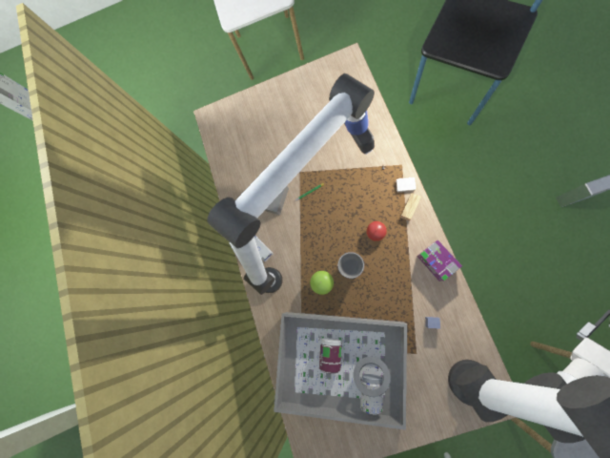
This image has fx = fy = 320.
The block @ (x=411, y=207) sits 110 centimeters from the camera.
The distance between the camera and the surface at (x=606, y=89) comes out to 189 centimeters.
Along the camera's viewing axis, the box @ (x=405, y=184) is 113 centimeters out.
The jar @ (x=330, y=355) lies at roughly 101 centimeters from the camera.
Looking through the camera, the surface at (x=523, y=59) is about 200 centimeters away.
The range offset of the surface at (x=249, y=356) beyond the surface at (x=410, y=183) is 25 centimeters.
